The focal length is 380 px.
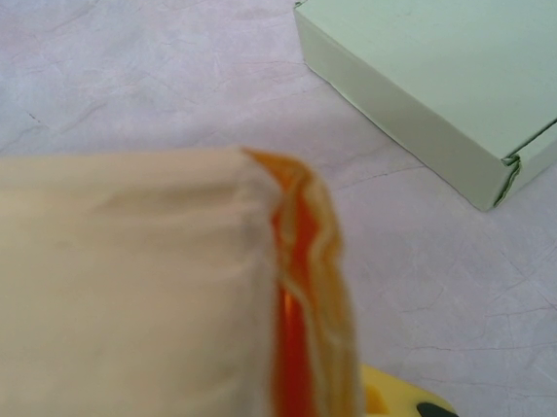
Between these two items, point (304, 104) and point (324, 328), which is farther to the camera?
point (304, 104)

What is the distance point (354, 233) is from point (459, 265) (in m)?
0.050

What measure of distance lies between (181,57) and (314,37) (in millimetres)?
119

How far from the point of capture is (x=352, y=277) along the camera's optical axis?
0.183 meters

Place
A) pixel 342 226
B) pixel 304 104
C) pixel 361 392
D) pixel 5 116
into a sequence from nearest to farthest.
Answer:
1. pixel 361 392
2. pixel 342 226
3. pixel 304 104
4. pixel 5 116

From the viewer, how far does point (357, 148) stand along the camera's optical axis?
21.4cm

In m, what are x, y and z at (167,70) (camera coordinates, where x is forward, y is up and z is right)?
(0.286, 0.103, -0.083)

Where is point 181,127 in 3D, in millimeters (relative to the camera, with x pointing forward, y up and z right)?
(256, 54, -65)

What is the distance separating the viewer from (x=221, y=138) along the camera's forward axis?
0.797 ft

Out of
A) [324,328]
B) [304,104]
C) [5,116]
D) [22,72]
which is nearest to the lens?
[324,328]

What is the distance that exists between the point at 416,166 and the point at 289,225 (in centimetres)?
7.3

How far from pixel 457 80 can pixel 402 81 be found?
0.023m

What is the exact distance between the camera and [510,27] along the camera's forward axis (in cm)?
17.3

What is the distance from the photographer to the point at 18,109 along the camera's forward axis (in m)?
0.313

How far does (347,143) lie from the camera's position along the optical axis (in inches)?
8.56

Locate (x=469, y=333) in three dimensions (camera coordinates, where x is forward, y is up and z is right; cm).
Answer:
(16.0, -5.3, 8.1)

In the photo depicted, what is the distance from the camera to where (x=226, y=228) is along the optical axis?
0.614 feet

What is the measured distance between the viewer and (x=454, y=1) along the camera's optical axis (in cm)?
18.8

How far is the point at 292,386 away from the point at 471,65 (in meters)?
0.161

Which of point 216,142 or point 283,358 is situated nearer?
point 283,358

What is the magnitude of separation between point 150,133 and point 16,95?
15.5cm

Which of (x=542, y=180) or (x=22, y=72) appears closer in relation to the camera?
(x=542, y=180)

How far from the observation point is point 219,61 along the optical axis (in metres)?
0.276
